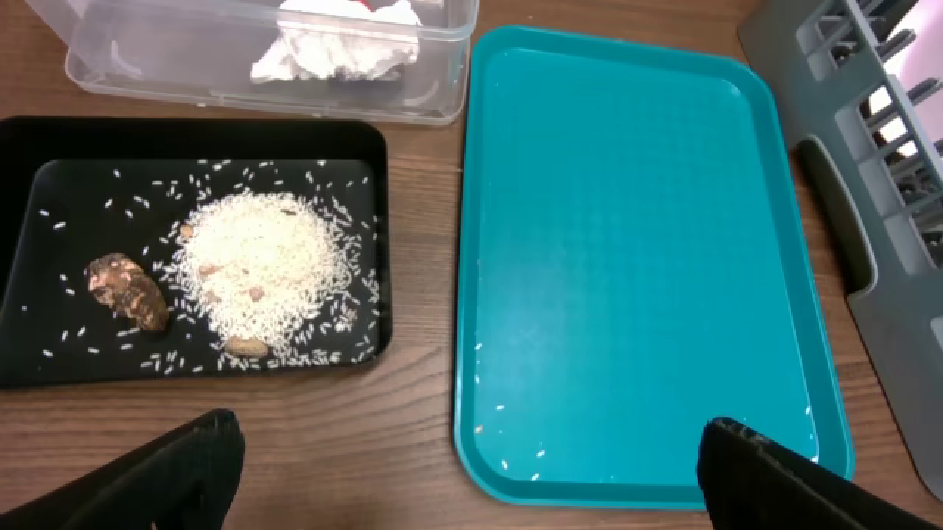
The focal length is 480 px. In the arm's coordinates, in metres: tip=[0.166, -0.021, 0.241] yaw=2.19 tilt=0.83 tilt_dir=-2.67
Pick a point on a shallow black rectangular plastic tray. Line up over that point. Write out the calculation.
Shallow black rectangular plastic tray: pixel (64, 153)
Going straight down, the gripper lands at: (411, 444)
Gap right in the picture ≈ -0.266 m
Gap up in the picture ≈ 0.195 m
Picture right, in the arm's axes = (cos(yaw), sin(yaw)) = (cos(2.19), sin(2.19)) = (-0.580, 0.814)
Picture up, in the arm's axes = (-sin(yaw), cos(yaw)) = (-0.814, -0.580)
Move = gap right · picture right + gap up · picture up = -0.266 · (-0.580, 0.814) + 0.195 · (-0.814, -0.580) = (-0.004, -0.330) m
Target = tip + move = (0.166, -0.021) + (-0.004, -0.330) = (0.162, -0.351) m
Distance to move = √((-0.004)² + (-0.330)²) = 0.330 m
Lined up to begin with (within 0.02 m)? 0.330 ≥ 0.02, so no
